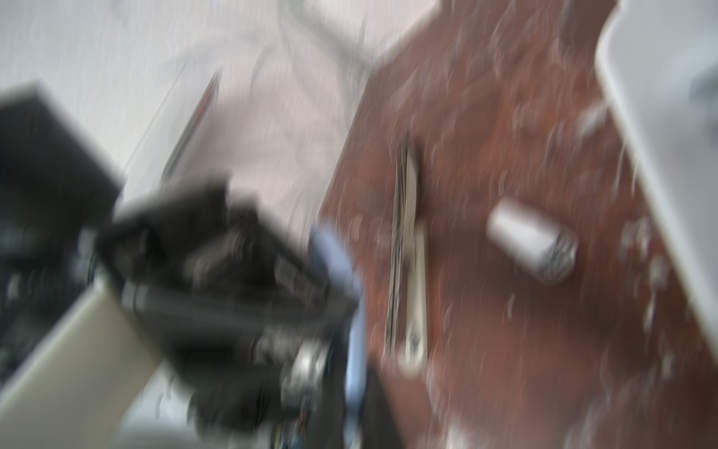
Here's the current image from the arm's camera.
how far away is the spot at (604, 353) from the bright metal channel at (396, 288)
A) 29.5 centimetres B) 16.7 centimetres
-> B
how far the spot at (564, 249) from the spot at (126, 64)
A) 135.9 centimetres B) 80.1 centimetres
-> B
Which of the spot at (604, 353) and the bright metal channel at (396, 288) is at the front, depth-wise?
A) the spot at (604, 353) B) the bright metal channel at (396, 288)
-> A
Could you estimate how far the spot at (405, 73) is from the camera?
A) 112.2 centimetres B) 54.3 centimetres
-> B
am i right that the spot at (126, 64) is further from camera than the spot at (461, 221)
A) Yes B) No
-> A
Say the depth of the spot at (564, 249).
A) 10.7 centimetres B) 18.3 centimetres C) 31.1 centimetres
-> B
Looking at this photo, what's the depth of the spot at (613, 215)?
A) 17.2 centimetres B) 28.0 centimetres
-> A
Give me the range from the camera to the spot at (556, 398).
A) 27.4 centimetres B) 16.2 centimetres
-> B
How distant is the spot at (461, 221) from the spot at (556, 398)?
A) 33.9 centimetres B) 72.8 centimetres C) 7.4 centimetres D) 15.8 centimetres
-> D
